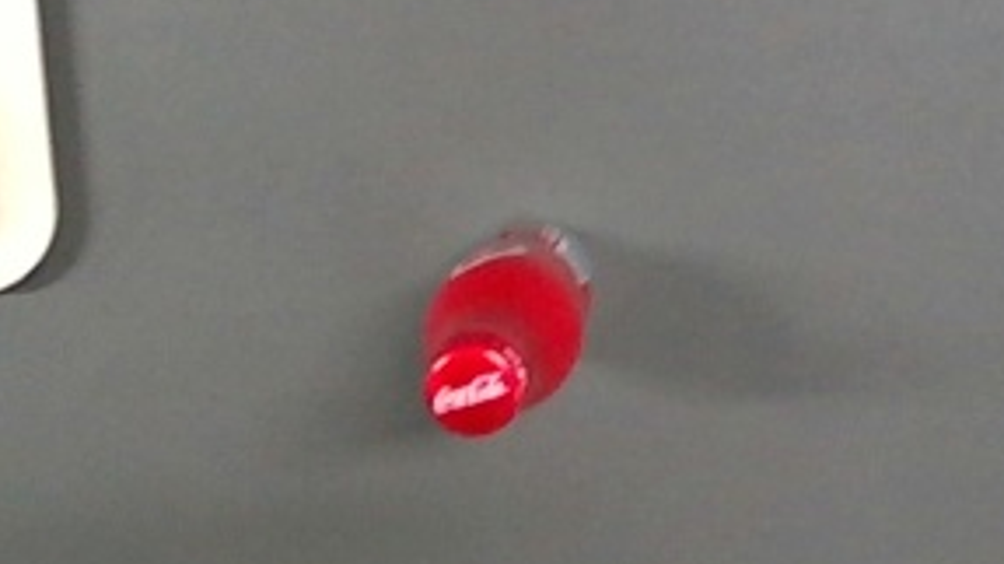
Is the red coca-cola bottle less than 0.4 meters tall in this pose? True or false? true
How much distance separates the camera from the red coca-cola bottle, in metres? 0.41 meters
